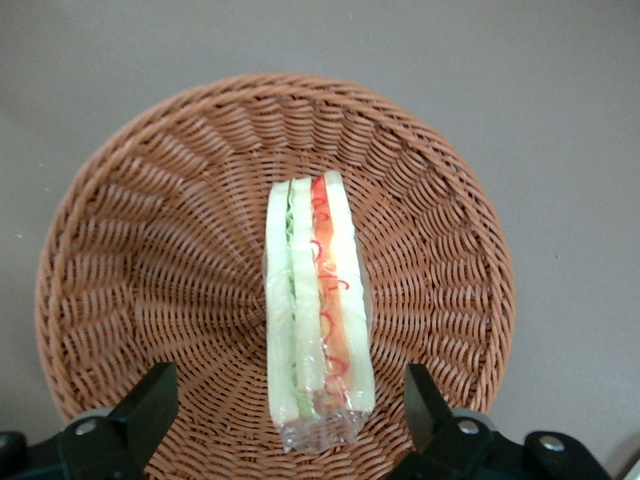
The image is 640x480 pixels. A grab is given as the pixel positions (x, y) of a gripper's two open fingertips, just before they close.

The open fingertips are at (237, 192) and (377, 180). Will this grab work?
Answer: No

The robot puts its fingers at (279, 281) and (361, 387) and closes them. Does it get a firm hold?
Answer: No

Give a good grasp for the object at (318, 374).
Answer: [[236, 338], [400, 307]]

